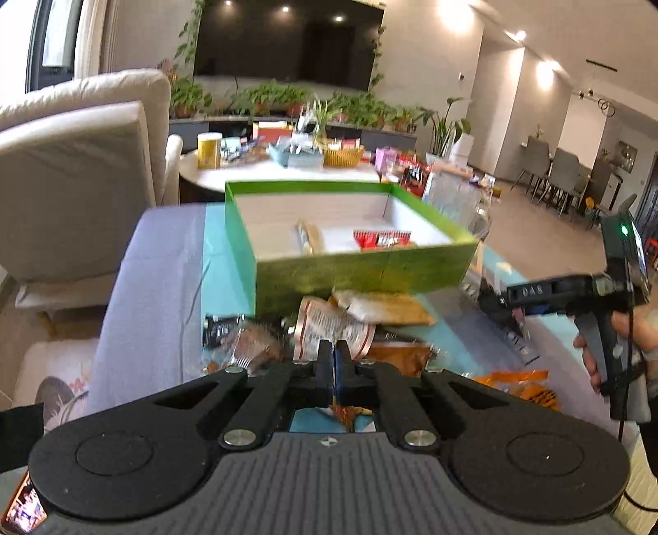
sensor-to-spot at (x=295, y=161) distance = 3.4 feet
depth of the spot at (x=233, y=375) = 0.3 feet
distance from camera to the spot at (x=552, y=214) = 10.7 feet
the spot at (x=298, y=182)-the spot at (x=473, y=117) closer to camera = The spot at (x=298, y=182)
